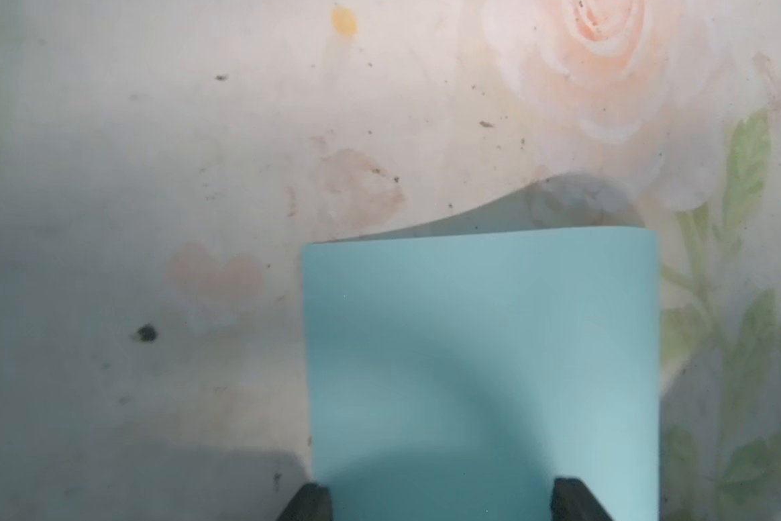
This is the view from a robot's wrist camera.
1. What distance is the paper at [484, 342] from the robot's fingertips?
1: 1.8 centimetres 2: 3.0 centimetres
2
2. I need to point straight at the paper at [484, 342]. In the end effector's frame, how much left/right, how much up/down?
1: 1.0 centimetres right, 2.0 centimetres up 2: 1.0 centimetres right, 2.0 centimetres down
1
